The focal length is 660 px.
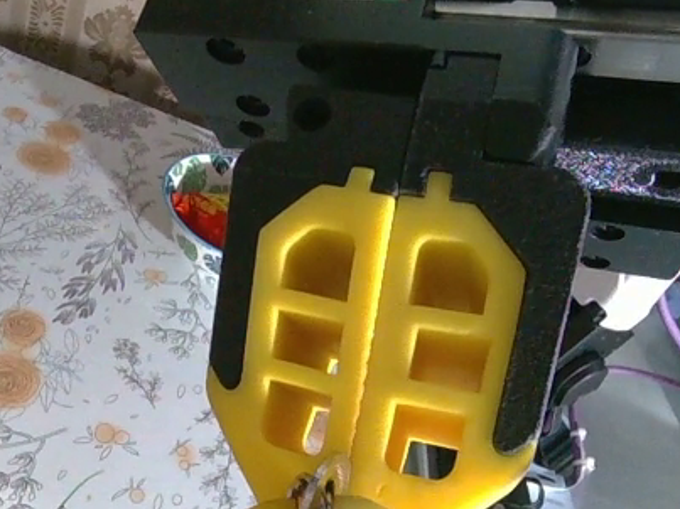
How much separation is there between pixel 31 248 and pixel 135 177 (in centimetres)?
12.9

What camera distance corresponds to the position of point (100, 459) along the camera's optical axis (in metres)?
0.36

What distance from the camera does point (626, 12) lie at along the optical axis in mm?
101

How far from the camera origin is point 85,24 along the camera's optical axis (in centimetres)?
64.8

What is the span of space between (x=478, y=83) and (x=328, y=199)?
27mm

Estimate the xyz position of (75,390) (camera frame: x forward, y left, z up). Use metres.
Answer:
(0.381, 0.159, -0.081)

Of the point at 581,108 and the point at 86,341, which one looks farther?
the point at 86,341

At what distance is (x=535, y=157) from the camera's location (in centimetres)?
9.1

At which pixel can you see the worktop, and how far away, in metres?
(16, 316), 0.400 metres

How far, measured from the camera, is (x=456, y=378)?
0.10 meters

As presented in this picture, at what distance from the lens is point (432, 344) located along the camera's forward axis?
0.312ft

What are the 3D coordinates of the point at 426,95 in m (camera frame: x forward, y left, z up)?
(0.096, -0.012, 0.023)

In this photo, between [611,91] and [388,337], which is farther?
[611,91]

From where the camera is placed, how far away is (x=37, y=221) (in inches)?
18.32

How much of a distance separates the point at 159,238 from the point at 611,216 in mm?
427

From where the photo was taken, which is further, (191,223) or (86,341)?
(191,223)

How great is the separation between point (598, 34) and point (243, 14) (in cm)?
5.4

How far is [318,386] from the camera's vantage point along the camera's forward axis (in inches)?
3.77
